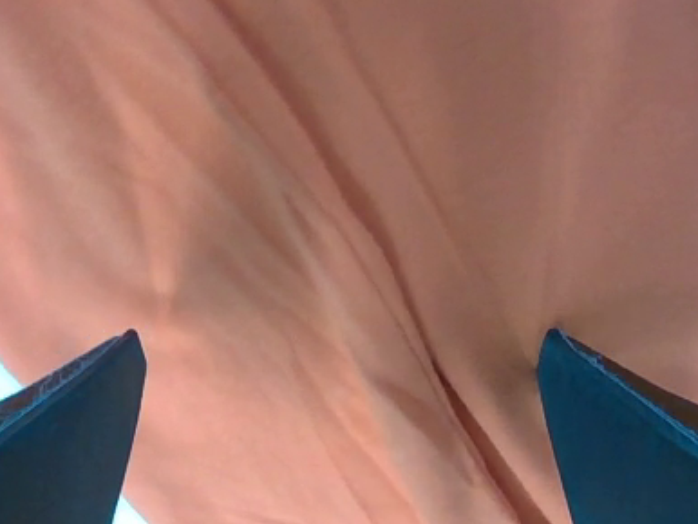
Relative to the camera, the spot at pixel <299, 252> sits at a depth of 6 inches.
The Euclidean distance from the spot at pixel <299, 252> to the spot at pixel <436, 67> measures 2 inches.
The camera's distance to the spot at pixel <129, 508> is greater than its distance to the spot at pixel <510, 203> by 2 inches.
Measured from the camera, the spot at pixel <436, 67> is 5 inches away.
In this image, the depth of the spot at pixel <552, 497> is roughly 7 inches.
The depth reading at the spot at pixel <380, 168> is 6 inches.
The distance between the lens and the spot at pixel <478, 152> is 5 inches.
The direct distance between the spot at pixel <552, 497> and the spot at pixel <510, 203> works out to 3 inches.
